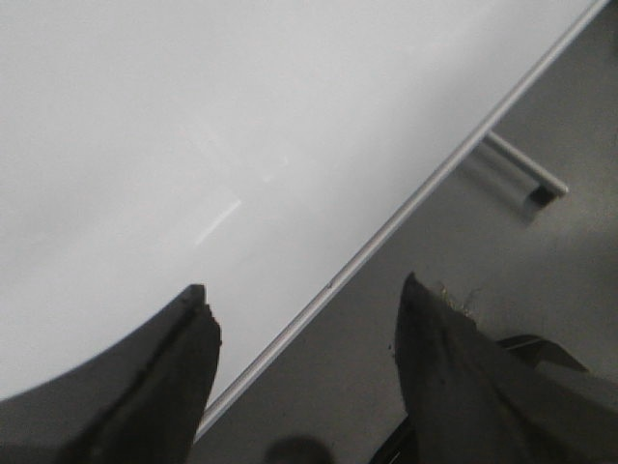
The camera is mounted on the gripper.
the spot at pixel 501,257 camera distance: 116.0 cm
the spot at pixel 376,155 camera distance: 41.6 cm
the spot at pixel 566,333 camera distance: 109.0 cm
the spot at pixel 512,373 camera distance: 7.9 cm
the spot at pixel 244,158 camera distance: 33.7 cm
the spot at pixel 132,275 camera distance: 31.7 cm
